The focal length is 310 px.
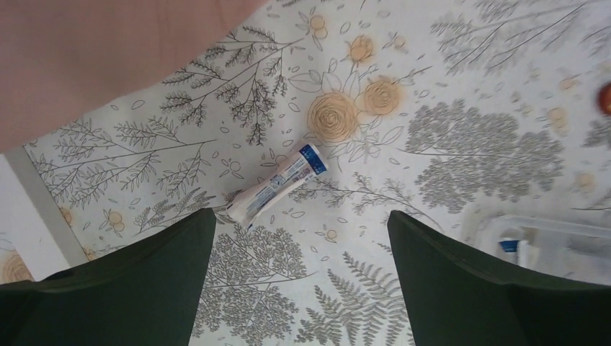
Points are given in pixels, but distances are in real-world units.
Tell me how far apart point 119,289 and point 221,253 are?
7.28 inches

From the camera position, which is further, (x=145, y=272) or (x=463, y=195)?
(x=463, y=195)

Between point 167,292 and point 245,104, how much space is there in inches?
6.59

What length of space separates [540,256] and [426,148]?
0.14m

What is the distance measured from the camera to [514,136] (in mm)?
245

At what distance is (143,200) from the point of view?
0.807 ft

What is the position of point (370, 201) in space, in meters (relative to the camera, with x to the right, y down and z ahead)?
(0.051, 0.020, 0.250)

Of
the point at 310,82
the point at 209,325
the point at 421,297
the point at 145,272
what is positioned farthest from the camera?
the point at 209,325

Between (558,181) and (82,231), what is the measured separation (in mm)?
389

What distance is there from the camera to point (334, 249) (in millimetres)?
254

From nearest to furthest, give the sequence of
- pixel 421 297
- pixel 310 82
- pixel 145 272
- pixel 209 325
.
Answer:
1. pixel 145 272
2. pixel 421 297
3. pixel 310 82
4. pixel 209 325

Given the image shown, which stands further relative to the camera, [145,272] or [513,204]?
[513,204]

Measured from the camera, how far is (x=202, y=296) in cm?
25.7

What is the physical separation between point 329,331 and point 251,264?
3.49 inches

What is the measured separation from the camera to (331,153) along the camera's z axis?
244 millimetres

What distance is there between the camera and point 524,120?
244 mm

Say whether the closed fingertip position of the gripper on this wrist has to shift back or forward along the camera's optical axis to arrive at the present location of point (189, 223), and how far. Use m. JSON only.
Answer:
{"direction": "back", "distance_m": 0.029}

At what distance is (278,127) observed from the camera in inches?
9.49

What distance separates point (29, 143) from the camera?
23.9cm

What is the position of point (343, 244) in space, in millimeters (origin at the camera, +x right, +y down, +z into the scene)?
(30, 55, 253)

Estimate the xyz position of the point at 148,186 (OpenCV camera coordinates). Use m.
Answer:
(-0.126, 0.008, 0.245)

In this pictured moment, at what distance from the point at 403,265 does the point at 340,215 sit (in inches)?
4.80

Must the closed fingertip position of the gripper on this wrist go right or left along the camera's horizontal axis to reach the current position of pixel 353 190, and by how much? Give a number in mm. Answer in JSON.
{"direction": "right", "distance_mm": 39}

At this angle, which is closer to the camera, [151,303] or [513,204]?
[151,303]

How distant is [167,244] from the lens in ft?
0.32

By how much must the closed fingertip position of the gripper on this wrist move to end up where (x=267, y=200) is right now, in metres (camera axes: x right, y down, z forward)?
(-0.028, 0.000, 0.090)

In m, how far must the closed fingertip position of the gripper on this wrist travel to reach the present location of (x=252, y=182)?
0.11
